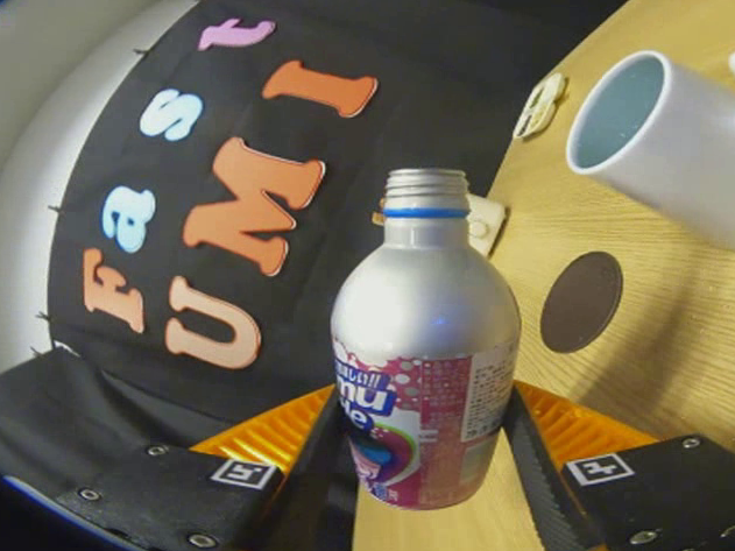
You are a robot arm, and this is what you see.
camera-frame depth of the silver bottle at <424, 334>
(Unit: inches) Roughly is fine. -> ~4 inches.
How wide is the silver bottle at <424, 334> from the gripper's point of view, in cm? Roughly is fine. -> ~6 centimetres.
